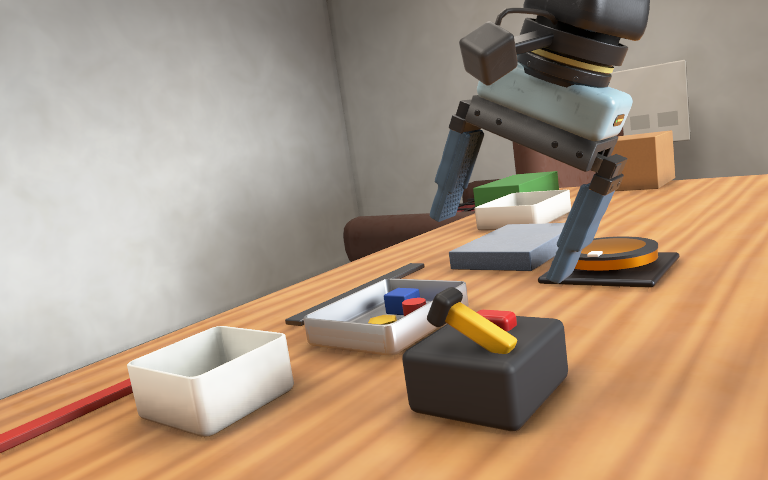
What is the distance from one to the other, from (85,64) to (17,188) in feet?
3.006

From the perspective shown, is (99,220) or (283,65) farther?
(283,65)

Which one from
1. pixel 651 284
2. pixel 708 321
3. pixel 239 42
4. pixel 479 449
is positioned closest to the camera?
pixel 479 449

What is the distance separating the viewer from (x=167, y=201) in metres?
4.322

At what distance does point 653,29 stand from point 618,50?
4283mm

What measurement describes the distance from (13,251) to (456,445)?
379.6cm

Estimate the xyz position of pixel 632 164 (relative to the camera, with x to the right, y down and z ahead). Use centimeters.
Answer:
(62.8, -19.1, 152.4)

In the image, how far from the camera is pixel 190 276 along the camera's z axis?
4.466 m

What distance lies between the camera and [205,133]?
4585mm

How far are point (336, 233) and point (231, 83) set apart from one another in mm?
1701

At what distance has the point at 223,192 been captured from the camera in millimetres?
4711

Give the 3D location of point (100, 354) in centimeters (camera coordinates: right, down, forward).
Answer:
(-184.4, 74.5, 392.3)

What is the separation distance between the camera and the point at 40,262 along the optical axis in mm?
3637

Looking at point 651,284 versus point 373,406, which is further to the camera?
point 651,284

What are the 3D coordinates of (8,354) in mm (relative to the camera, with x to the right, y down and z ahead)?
(-2175, 663, 3493)

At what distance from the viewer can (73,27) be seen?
3809 millimetres

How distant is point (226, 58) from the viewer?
4.749 m

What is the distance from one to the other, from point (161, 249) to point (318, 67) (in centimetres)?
232.3

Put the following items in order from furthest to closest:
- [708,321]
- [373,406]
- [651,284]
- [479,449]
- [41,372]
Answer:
[41,372] → [651,284] → [708,321] → [373,406] → [479,449]

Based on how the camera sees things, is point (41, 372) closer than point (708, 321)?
No

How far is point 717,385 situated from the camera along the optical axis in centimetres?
47.0

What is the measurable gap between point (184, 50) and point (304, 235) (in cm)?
182.8

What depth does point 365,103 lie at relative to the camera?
223.02 inches
